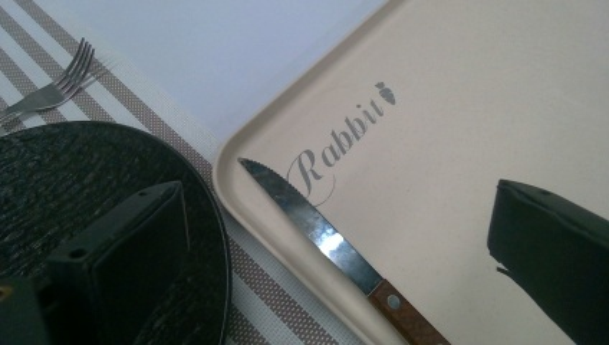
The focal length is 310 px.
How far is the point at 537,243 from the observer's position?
0.07 metres

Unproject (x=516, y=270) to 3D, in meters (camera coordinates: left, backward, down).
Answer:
(-0.055, -0.081, 0.026)

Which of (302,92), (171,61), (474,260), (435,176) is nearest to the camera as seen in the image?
(474,260)

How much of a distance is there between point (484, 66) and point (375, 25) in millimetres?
83

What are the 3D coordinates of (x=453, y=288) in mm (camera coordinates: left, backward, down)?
(-74, -156, 58)

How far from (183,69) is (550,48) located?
266 mm

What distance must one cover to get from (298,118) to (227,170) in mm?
57

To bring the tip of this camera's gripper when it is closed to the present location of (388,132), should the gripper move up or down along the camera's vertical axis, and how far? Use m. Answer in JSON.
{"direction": "up", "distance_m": 0.032}

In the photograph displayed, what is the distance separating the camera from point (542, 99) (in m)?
0.20

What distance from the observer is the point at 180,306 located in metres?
0.15

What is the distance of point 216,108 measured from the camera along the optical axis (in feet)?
0.71

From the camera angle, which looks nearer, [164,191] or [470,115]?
[164,191]

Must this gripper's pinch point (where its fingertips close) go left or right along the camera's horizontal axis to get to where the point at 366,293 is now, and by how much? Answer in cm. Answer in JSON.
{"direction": "right", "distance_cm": 2.1}

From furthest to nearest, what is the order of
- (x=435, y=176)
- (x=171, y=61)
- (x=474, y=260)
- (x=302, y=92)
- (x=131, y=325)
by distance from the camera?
(x=171, y=61)
(x=302, y=92)
(x=435, y=176)
(x=474, y=260)
(x=131, y=325)

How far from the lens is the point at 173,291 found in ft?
0.50

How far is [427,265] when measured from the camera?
0.16 metres

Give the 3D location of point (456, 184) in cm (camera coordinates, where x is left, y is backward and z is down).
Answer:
(-8.7, -17.9, 0.7)

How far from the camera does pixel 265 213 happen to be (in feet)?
0.59

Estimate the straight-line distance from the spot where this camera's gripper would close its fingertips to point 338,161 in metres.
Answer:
0.08

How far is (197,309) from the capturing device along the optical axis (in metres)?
0.14

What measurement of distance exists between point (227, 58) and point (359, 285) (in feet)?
0.61

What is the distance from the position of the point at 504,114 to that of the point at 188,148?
0.20 meters

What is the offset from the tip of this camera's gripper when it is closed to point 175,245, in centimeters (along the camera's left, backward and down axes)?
(4.4, 3.2, 1.2)

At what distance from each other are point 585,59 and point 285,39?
211 millimetres

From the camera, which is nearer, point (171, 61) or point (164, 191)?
point (164, 191)

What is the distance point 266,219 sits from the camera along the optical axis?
0.18 m

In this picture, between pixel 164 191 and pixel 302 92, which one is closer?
pixel 164 191
